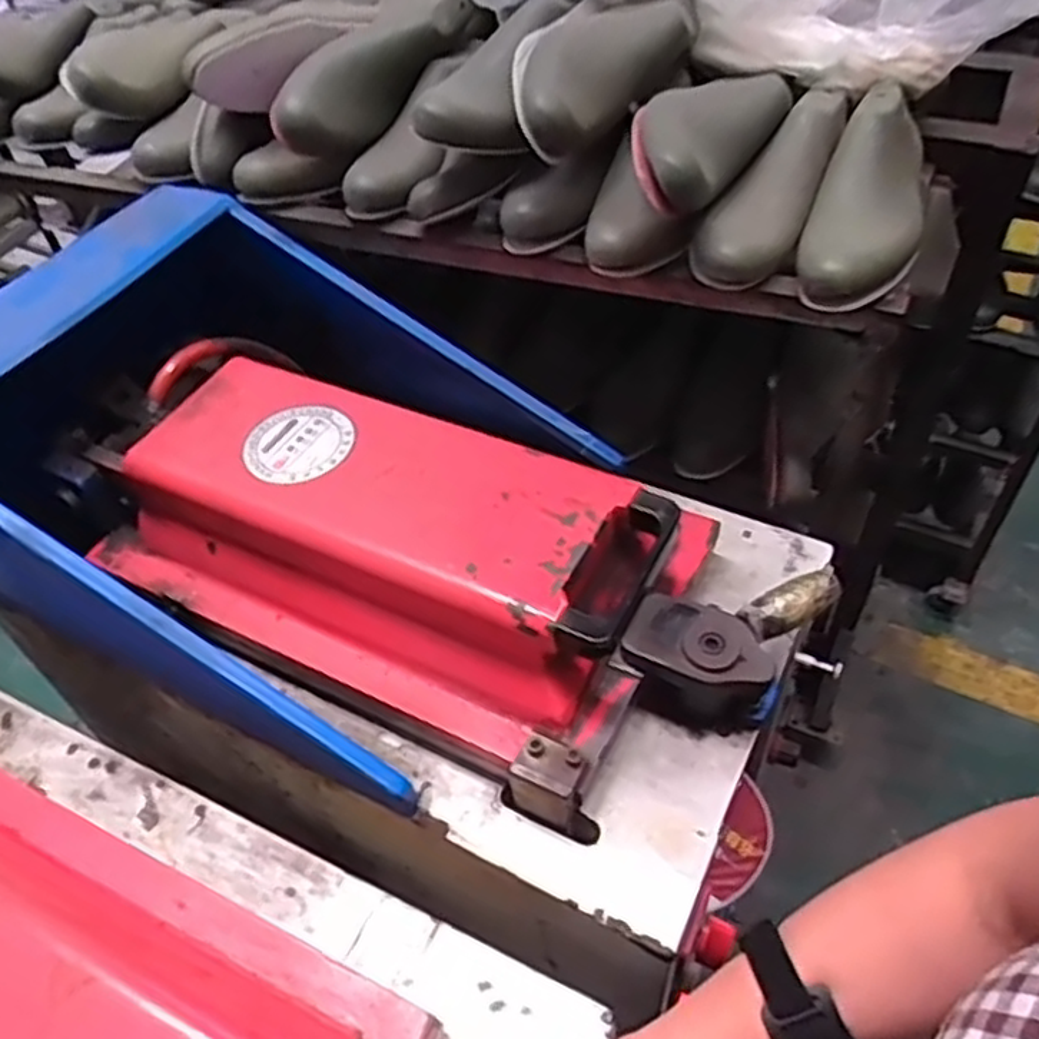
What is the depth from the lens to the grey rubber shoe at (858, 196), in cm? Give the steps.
Opposite edges: (900, 87), (817, 310)
True span across the view ≈ 20.1 cm
Span in pixels = √((900 − 817)² + (310 − 87)²) = 238 px
Focal length ≈ 880 px
Depth = focal length × true span / span in pixels = 880 × 20.1 / 238 = 74.3 cm
